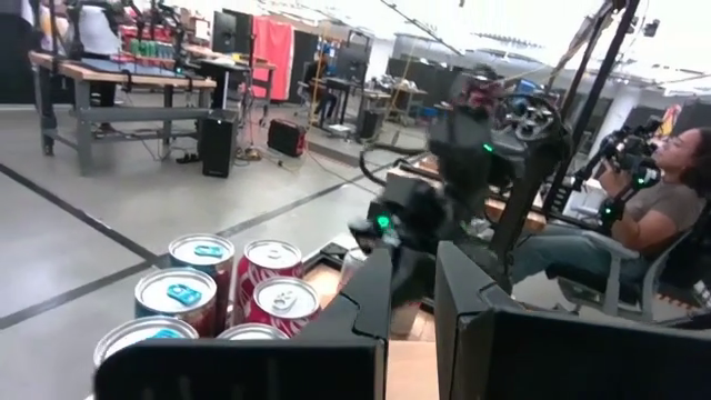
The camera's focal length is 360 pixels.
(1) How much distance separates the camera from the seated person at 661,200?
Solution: From the viewpoint of this photo, the seated person at 661,200 is 1.59 m away.
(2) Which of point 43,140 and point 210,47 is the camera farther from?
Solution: Of point 43,140 and point 210,47, the one sitting further away is point 210,47.
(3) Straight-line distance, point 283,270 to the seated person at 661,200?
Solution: The straight-line distance between point 283,270 and the seated person at 661,200 is 1.90 m.
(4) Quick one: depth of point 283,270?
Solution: Along the camera's viewing axis, point 283,270 is 0.33 m out.
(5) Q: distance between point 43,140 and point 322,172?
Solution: The straight-line distance between point 43,140 and point 322,172 is 2.60 m.
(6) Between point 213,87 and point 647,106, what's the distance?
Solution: Measured point to point, point 213,87 and point 647,106 are 4.99 m apart.
